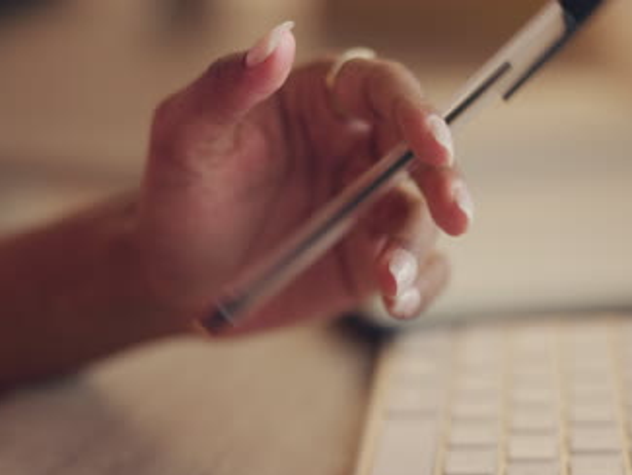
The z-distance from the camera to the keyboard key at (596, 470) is 0.462 metres.
